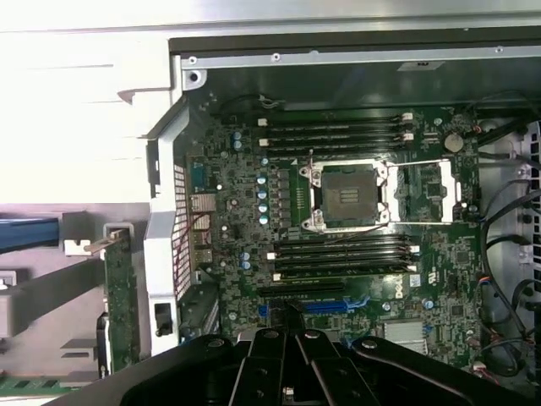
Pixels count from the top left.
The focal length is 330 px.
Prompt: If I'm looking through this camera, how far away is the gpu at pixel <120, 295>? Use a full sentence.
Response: From the lens, the gpu at pixel <120, 295> is about 30.7 cm away.

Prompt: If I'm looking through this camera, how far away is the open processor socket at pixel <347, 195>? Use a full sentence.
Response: From the lens, the open processor socket at pixel <347, 195> is about 35.2 cm away.

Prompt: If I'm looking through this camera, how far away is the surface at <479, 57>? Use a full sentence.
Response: From the lens, the surface at <479, 57> is about 20.3 cm away.

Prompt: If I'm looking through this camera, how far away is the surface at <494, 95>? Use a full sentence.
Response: From the lens, the surface at <494, 95> is about 32.2 cm away.

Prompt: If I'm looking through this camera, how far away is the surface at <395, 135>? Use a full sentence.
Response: From the lens, the surface at <395, 135> is about 34.9 cm away.

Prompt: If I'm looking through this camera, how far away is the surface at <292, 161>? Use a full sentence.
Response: From the lens, the surface at <292, 161> is about 35.1 cm away.

